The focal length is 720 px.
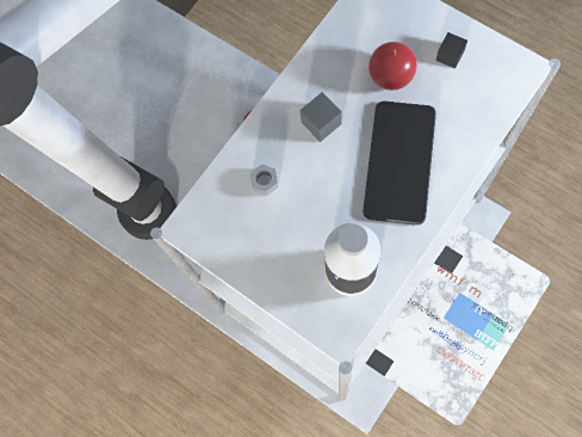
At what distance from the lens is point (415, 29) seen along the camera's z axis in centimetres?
96.1

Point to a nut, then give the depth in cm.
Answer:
(260,172), 90.2 cm

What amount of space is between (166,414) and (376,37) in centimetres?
154.0

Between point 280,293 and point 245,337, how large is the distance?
550 millimetres

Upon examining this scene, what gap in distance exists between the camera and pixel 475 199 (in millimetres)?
1428

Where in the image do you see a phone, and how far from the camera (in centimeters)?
(400, 162), 89.8 centimeters

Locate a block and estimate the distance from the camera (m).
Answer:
[451,50], 0.917 m

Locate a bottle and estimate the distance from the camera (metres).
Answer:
(351, 258), 0.745 metres

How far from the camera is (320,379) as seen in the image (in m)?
1.343

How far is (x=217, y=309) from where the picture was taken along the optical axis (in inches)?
54.05

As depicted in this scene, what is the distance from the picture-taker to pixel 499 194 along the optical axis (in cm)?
230.3

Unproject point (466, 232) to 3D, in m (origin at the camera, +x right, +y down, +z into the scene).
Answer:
(0.347, 0.027, 1.427)

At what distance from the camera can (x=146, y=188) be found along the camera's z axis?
1.289m

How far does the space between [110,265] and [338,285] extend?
1.619 metres

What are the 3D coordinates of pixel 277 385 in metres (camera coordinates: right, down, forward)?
(-0.041, 0.503, 2.167)

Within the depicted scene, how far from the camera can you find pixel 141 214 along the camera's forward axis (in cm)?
132.3

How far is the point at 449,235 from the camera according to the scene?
1410mm

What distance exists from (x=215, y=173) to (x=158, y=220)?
21.66 inches
